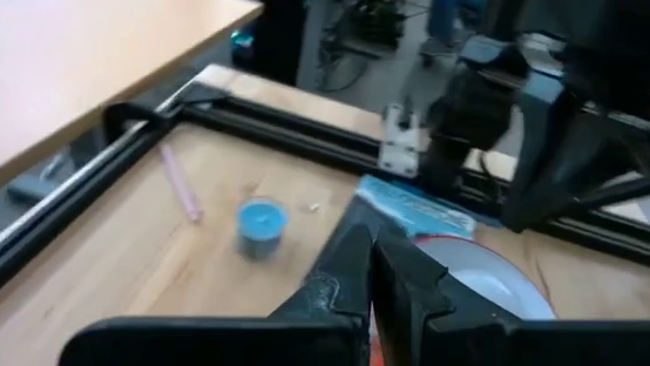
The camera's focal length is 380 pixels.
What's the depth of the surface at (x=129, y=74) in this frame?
62.3 cm

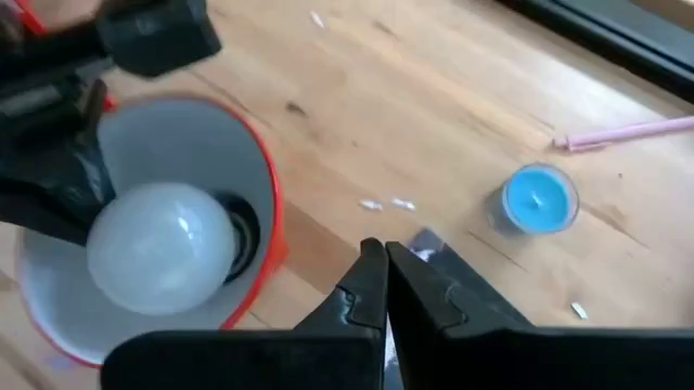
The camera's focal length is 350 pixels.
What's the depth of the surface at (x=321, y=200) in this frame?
28.7 cm

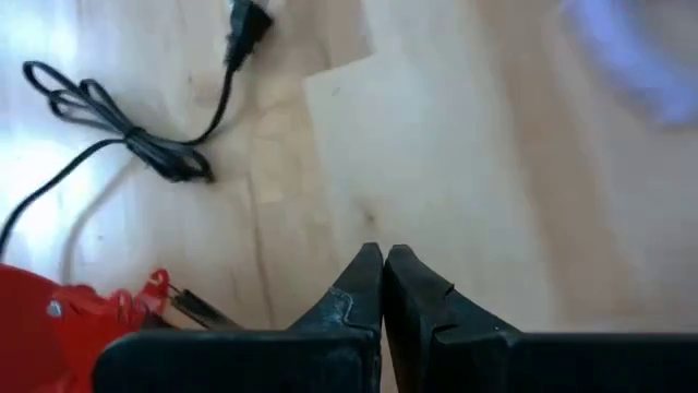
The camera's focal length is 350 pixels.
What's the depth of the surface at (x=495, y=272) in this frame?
17.5 cm

